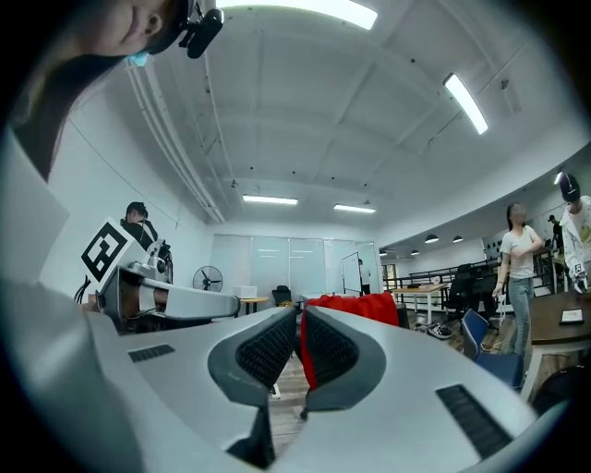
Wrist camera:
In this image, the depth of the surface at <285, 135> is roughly 95.3 in.
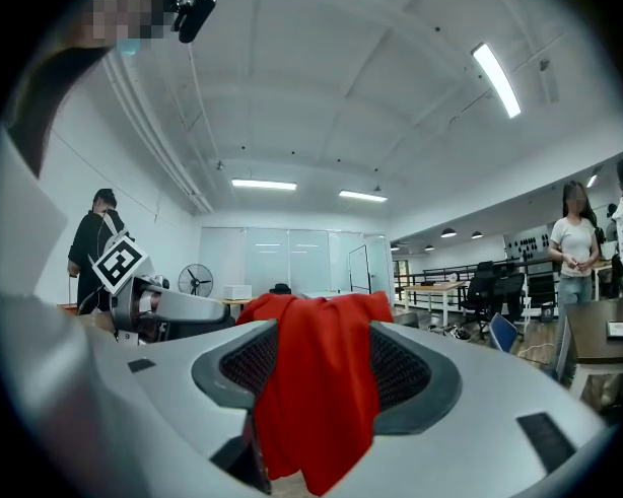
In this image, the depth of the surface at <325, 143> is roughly 109.0 in.
